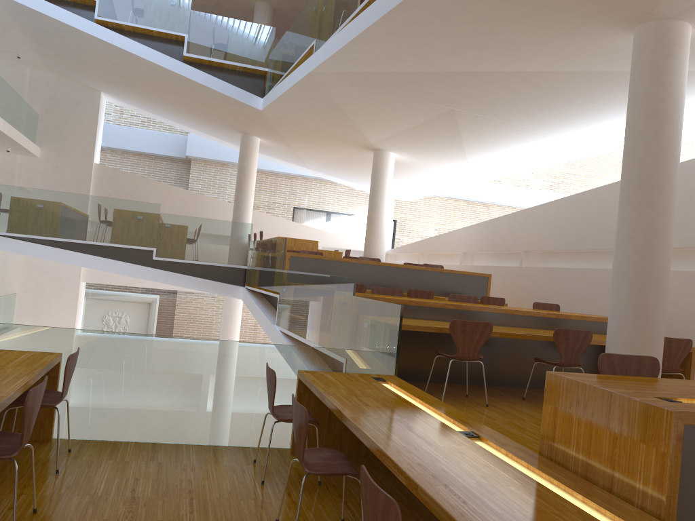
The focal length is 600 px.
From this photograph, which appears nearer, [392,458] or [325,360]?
[392,458]

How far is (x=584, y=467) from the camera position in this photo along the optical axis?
249 centimetres

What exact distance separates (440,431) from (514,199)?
318 inches

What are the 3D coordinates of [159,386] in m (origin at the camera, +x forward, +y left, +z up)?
(4.31, 1.35, -0.90)

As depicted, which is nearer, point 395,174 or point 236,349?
point 236,349

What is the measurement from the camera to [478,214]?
11716 millimetres

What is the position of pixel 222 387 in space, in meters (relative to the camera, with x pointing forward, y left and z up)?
(4.39, 0.91, -0.92)

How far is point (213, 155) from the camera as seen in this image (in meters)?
15.2

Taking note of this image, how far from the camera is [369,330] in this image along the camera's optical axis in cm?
521

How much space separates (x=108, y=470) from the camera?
145 inches

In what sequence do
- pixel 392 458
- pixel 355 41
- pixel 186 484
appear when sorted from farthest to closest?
pixel 355 41, pixel 186 484, pixel 392 458

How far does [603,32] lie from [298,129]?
7181mm

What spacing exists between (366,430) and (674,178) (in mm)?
3505

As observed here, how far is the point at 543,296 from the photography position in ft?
30.0

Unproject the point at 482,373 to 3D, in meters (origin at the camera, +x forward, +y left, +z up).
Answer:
(6.00, -1.34, -1.13)

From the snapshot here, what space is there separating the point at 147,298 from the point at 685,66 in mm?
12773

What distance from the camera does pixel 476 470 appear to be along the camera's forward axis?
7.96 feet

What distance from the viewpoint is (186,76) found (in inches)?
413

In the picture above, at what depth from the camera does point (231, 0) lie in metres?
13.6

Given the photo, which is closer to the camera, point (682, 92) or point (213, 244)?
point (682, 92)

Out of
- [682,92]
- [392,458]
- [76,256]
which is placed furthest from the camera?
[76,256]

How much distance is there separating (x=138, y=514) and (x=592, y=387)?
7.60 ft

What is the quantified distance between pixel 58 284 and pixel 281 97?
7.81 meters
